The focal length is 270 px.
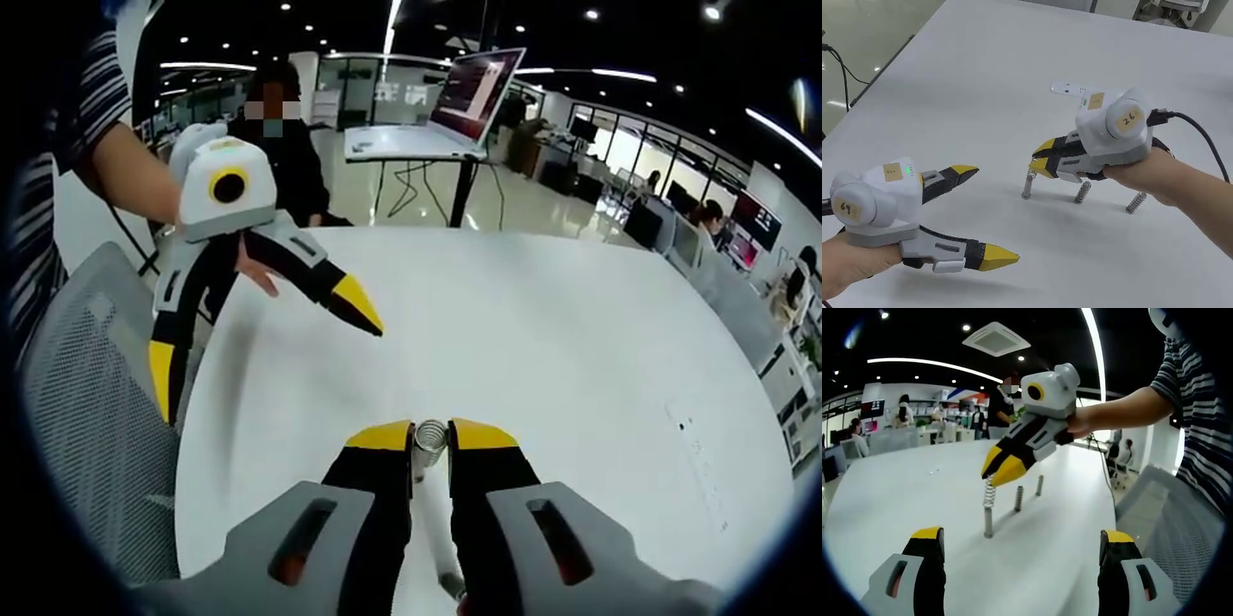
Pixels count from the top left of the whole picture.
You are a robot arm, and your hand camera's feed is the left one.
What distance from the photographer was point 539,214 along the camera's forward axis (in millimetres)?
2998

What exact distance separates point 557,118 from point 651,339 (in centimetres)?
589.7

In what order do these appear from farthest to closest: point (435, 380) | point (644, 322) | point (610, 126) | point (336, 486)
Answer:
point (610, 126) → point (644, 322) → point (435, 380) → point (336, 486)

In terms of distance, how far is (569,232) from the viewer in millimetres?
2718

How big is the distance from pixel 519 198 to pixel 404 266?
3539mm

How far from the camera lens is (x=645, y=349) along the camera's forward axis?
32.8cm

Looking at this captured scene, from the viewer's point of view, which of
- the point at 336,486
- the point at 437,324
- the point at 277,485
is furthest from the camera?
the point at 437,324

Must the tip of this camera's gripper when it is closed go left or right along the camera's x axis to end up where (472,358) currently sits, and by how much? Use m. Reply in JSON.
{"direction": "right", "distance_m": 0.050}

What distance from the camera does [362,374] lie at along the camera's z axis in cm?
25.6

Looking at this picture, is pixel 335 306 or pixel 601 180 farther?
pixel 601 180

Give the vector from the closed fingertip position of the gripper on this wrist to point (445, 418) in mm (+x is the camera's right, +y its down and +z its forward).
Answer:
(18, 43, 105)

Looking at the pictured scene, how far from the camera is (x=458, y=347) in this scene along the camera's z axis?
29.8 centimetres

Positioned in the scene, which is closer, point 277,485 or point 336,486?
point 336,486

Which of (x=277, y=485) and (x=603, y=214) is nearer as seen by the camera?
(x=277, y=485)

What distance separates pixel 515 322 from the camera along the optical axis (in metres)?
0.34

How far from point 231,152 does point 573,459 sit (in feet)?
1.22

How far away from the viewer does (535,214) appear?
116.21 inches

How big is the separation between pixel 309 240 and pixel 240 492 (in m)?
0.22

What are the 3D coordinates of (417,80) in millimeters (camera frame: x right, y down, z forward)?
(-104, -4086, 3741)

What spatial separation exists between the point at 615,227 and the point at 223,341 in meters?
4.71

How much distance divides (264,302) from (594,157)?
547.1cm

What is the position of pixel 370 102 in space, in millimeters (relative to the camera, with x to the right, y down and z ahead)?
(-959, -3729, 3963)

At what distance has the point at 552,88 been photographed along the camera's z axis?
3784 millimetres

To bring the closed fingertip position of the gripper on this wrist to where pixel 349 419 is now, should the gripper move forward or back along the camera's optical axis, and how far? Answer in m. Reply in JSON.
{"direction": "forward", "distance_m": 0.092}

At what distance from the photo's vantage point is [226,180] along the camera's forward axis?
0.12 m

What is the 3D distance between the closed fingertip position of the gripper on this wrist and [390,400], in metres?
0.12

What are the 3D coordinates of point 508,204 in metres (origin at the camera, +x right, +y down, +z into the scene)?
(1.038, -1.201, 3.043)
